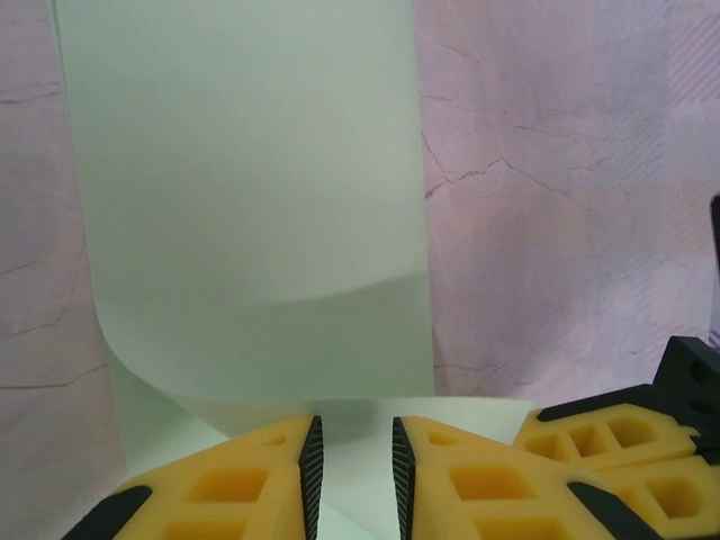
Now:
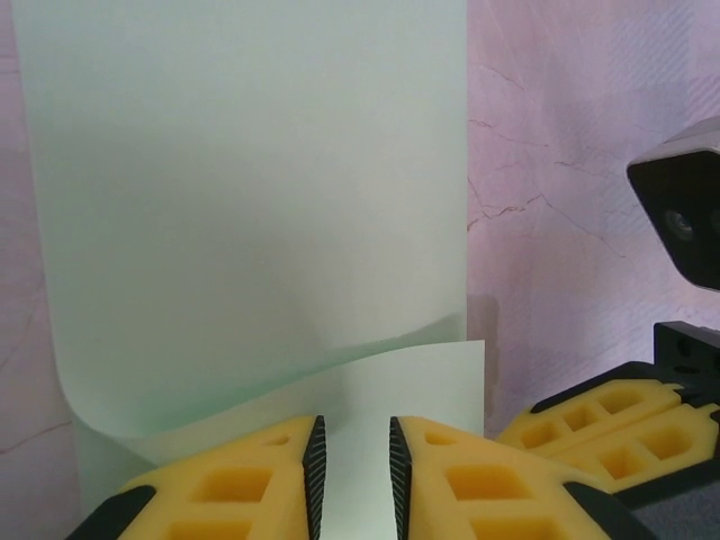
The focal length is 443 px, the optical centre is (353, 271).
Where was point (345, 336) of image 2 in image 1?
[325, 291]
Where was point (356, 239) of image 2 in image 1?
[329, 208]
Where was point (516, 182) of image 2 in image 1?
[477, 148]
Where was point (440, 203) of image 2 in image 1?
[404, 172]
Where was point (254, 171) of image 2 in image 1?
[238, 158]
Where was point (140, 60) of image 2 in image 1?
[137, 75]
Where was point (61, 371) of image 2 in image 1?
[100, 325]
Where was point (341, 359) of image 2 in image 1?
[322, 310]
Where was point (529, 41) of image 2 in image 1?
[483, 16]
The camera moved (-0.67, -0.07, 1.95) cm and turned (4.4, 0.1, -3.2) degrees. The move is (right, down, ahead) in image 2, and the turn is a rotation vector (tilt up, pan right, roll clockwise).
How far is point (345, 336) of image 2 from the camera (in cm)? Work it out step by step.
Match in image 1: (325, 291)
Lens distortion: small
Corrected for the turn = (325, 291) rotated by (-4.4, -0.1, 3.2) degrees = (322, 324)
Parallax in x = 322 - 345 = -23 px
Pixels from centre = 322 - 353 = -31 px
Depth = (focal length * move right - pixels from centre * move ahead) / parallax = (443 * (-0.67) - (-31) * 1.95) / (-23) = (-296.81 - (-60.45)) / (-23) = -236.36 / (-23) = 10.3 cm
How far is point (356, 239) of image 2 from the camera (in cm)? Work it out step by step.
Match in image 1: (329, 208)
Lens distortion: small
Corrected for the turn = (329, 208) rotated by (-4.4, -0.1, 3.2) degrees = (331, 241)
Parallax in x = 331 - 356 = -25 px
Pixels from centre = 331 - 353 = -22 px
Depth = (focal length * move right - pixels from centre * move ahead) / parallax = (443 * (-0.67) - (-22) * 1.95) / (-25) = (-296.81 - (-42.9)) / (-25) = -253.91 / (-25) = 10.2 cm
